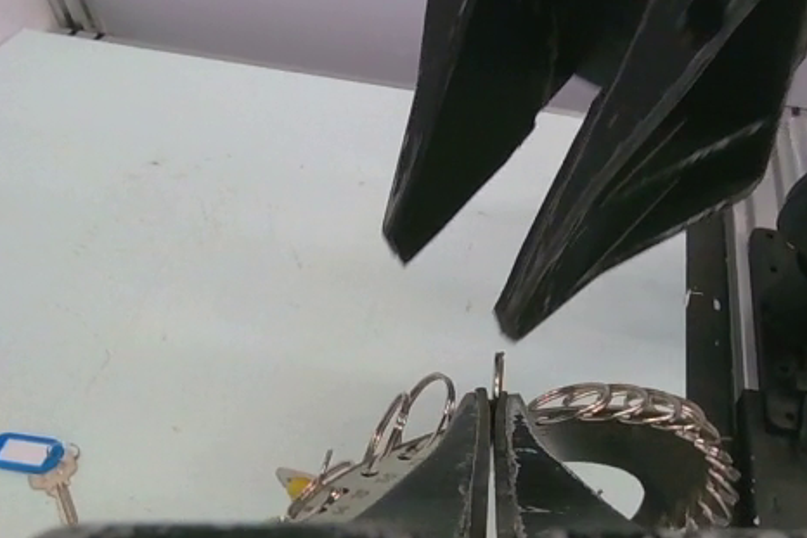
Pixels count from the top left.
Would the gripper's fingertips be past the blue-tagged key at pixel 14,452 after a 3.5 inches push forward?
No.

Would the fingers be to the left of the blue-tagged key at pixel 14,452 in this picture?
No.

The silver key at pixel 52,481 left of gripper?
Yes.

